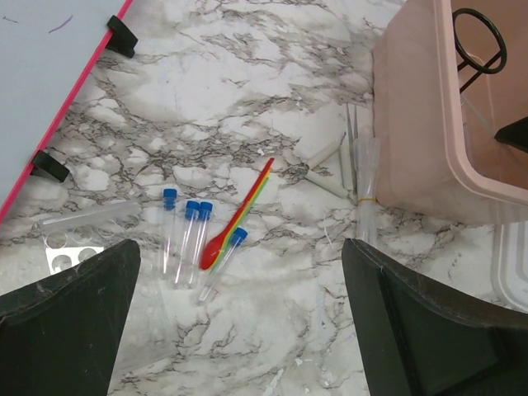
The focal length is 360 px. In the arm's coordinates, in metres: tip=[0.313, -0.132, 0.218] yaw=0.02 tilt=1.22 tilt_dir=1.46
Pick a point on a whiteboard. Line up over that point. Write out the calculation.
Whiteboard: pixel (0, 53)
Spot straight below the gripper: (174, 288)
Error right in the picture: about -0.150 m
Error up in the picture: about 0.160 m
Picture right, in the arm's axes = (cos(yaw), sin(yaw)) = (cos(0.02), sin(0.02)) = (1.000, 0.020)
Picture up, in the arm's axes = (-sin(yaw), cos(yaw)) = (-0.020, 1.000)
Move = error right * picture right + error up * picture up = -0.150 * (1.000, 0.020) + 0.160 * (-0.020, 1.000) = (-0.153, 0.157) m
Target = tip + move = (0.313, -0.132) + (-0.153, 0.157) = (0.160, 0.025) m
Length of the move = sqrt((-0.153)^2 + 0.157^2) = 0.219 m
Lined up before moving (within 0.02 m)? 0.219 >= 0.02, so no
